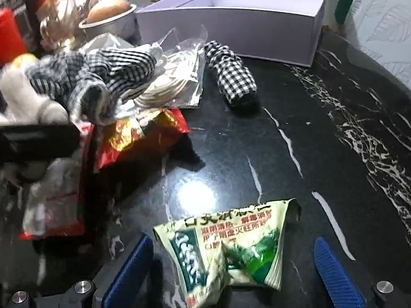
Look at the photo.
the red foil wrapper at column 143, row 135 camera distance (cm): 14
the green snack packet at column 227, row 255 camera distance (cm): 11
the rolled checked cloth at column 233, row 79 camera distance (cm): 19
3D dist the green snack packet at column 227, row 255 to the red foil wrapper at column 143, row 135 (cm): 9
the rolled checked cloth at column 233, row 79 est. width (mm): 29
